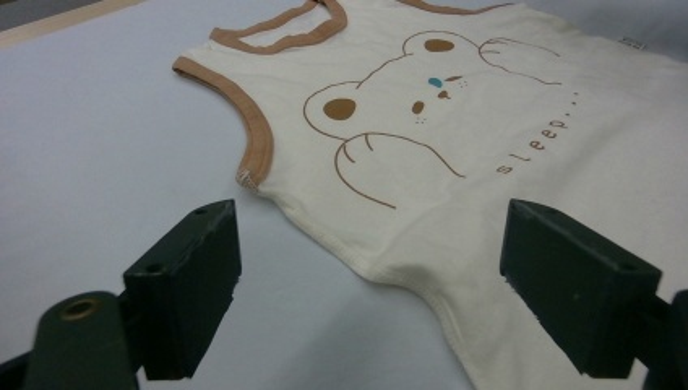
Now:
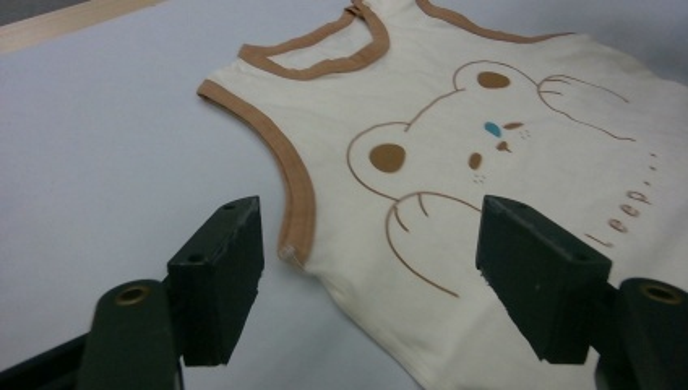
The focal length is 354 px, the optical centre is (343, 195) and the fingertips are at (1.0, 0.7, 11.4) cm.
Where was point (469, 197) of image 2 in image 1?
[410, 134]
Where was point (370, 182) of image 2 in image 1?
[323, 128]
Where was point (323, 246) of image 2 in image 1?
[278, 176]
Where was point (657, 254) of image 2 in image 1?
[570, 165]
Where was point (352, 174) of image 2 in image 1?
[308, 122]
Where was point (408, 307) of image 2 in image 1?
[350, 218]
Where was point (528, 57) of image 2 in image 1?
[471, 25]
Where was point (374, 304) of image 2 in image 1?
[320, 216]
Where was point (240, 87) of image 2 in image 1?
[211, 61]
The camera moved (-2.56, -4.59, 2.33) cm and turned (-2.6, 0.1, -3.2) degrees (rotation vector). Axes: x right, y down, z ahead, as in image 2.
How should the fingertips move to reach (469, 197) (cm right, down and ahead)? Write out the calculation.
Same point in image 1: (410, 134)
Lens distortion: small
Without the rotation = (410, 134) rotated by (2.6, -0.1, 3.2) degrees = (414, 121)
Parallax in y = 121 - 197 = -76 px
Pixels from centre = 121 - 195 = -74 px
Depth = (focal length * move down - pixels from centre * move ahead) / parallax = (354 * (-4.59) - (-74) * 2.33) / (-76) = (-1624.86 - (-172.42)) / (-76) = -1452.44 / (-76) = 19.1 cm
Right of the camera = (x - centre x) * depth / focal length = (469 - 343) * 19.1 / 354 = 6.8 cm
Down from the camera = (y - centre y) * depth / focal length = (197 - 195) * 19.1 / 354 = 0.1 cm
Offset = (right, down, depth) - fingertips = (6.8, 0.1, 19.1) - (1.0, 0.7, 11.4) = (5.8, -0.6, 7.7) cm
Would closing now pinch that exact spot? no
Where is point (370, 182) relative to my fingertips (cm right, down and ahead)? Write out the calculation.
Same point in image 1: (323, 128)
Lens distortion: small
Without the rotation = (323, 128) rotated by (2.6, -0.1, 3.2) degrees = (326, 110)
Parallax in y = 110 - 182 = -72 px
Pixels from centre = 110 - 195 = -85 px
Depth = (focal length * move down - pixels from centre * move ahead) / parallax = (354 * (-4.59) - (-85) * 2.33) / (-72) = (-1624.86 - (-198.05)) / (-72) = -1426.81 / (-72) = 19.8 cm
Right of the camera = (x - centre x) * depth / focal length = (370 - 343) * 19.8 / 354 = 1.5 cm
Down from the camera = (y - centre y) * depth / focal length = (182 - 195) * 19.8 / 354 = -0.7 cm
Offset = (right, down, depth) - fingertips = (1.5, -0.7, 19.8) - (1.0, 0.7, 11.4) = (0.5, -1.4, 8.4) cm
Would closing now pinch that exact spot? no
